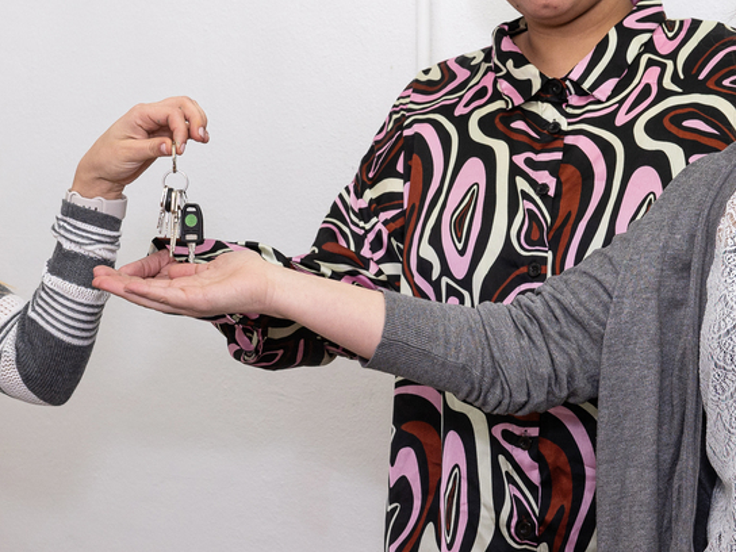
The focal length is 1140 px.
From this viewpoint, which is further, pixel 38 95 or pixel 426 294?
pixel 38 95

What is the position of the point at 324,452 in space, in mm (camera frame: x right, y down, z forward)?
(-93, 368, 2432)

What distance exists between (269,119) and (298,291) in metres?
1.03

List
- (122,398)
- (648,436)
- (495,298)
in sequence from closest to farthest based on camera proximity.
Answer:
(648,436) < (495,298) < (122,398)

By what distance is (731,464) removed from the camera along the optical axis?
1.24 m

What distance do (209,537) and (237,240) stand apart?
0.66 m

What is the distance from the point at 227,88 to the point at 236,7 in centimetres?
18

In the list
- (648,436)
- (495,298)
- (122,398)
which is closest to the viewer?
(648,436)

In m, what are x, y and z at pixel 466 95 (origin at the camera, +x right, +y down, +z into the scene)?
(0.15, -0.28, 1.76)

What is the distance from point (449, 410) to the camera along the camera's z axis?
67.6 inches

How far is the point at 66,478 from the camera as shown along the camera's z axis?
2.71 meters

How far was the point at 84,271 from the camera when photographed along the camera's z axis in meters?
1.61

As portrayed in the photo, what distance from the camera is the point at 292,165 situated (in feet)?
7.91

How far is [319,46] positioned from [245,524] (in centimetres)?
105

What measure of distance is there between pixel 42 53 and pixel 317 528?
4.13ft

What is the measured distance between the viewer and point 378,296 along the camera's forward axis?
1.44 meters

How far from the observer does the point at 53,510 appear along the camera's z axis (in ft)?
8.96

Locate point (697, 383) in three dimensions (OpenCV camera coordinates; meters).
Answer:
(0.38, 0.12, 1.33)

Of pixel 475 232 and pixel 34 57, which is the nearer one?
pixel 475 232

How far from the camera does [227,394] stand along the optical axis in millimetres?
2517

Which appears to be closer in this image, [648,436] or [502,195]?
[648,436]

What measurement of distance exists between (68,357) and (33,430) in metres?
1.19

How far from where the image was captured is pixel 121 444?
8.67ft
